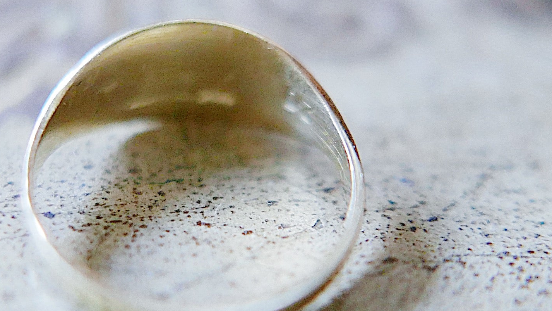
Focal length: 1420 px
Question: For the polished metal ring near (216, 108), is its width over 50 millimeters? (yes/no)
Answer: No.

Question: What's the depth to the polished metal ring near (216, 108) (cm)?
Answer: 9 centimeters.

